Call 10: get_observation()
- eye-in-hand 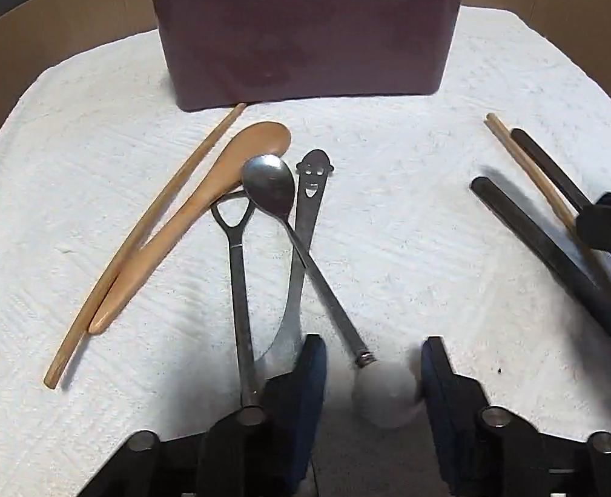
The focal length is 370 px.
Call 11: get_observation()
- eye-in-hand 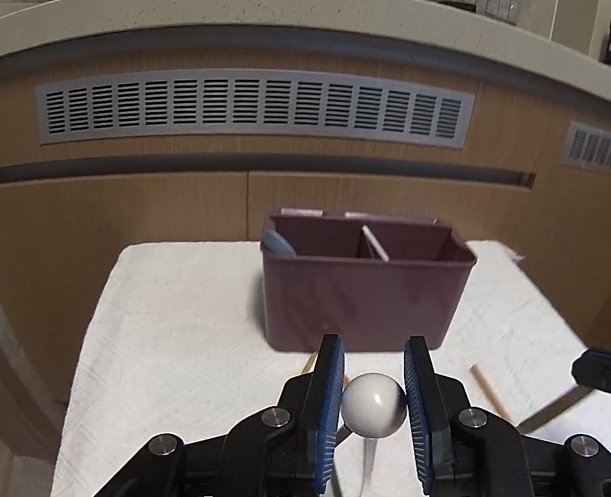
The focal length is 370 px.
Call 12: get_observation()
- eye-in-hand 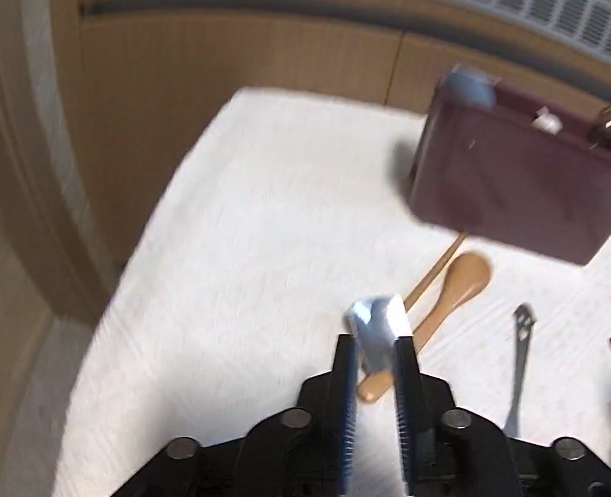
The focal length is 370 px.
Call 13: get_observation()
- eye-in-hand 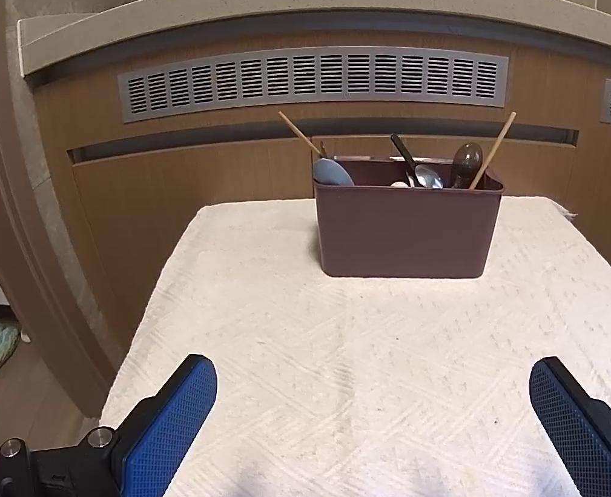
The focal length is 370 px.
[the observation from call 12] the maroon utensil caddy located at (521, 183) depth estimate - 22.7 cm
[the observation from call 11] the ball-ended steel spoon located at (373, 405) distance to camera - 10.8 cm
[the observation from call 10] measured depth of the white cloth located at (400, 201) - 17.1 cm
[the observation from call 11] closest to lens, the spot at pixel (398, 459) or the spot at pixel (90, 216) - the spot at pixel (398, 459)
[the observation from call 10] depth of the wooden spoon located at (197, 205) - 17.0 cm
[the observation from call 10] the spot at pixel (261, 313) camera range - 14.2 cm
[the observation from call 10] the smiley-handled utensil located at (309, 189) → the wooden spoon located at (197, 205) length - 5.4 cm
